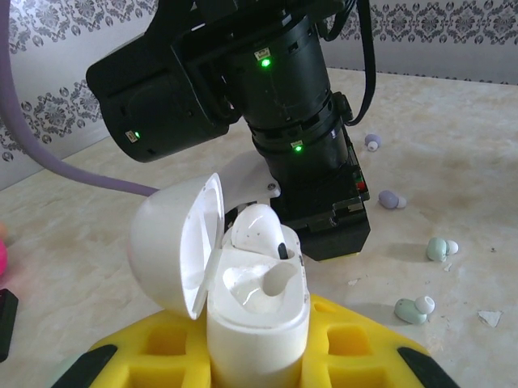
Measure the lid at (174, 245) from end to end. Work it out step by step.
Actual size ≈ 2.9 cm
Endpoints: (166, 309), (184, 182)
Size in pixels = √((184 - 166)² + (309 - 182)²) = 128 px
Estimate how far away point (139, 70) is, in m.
0.169
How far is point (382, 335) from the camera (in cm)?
6.5
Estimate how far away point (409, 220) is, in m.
0.314
